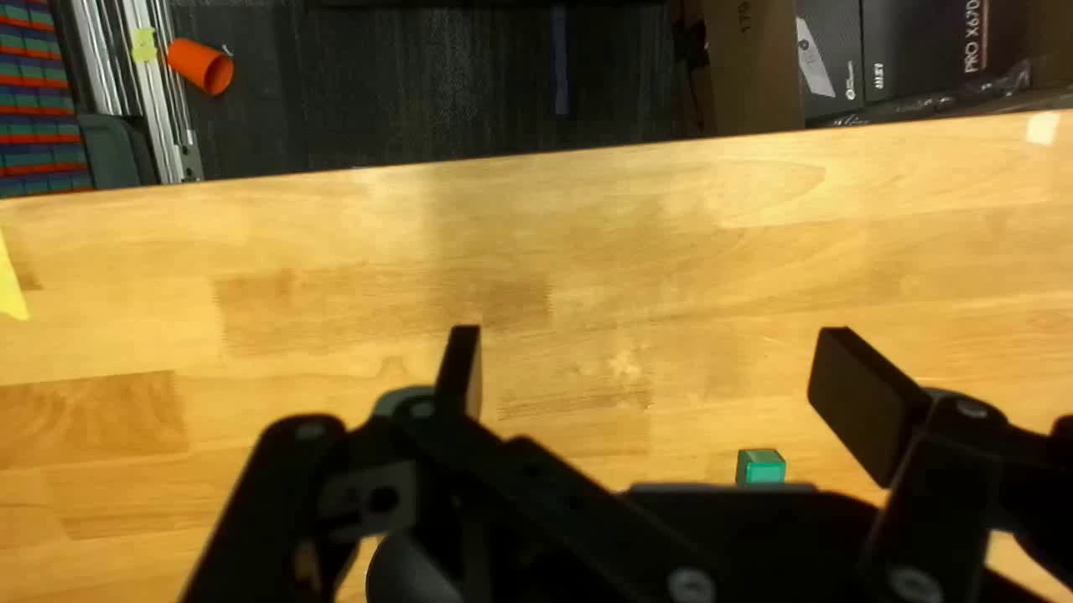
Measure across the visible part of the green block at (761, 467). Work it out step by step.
Real size ≈ 4.3 cm
Edges: (736, 467), (786, 467)
Size in pixels = 786 - 736 = 50 px
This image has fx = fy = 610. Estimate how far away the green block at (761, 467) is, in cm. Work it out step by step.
Depth = focal length * real size / size in pixels = 610 * 4.3 / 50 = 52.5 cm
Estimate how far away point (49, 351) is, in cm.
50.3
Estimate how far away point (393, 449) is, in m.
0.11
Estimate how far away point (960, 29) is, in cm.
84.6
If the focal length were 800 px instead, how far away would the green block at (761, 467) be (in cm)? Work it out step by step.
Depth = focal length * real size / size in pixels = 800 * 4.3 / 50 = 68.8 cm
